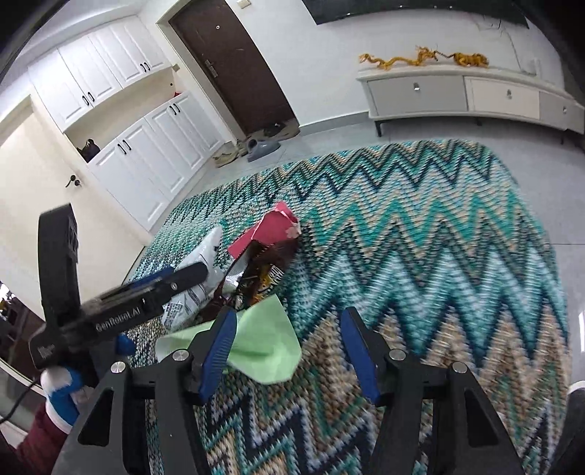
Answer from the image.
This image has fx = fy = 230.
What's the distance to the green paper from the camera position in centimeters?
12.0
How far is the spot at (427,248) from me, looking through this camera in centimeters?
14.6
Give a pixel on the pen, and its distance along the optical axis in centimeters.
No pen in view.
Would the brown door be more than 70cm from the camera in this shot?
Yes.
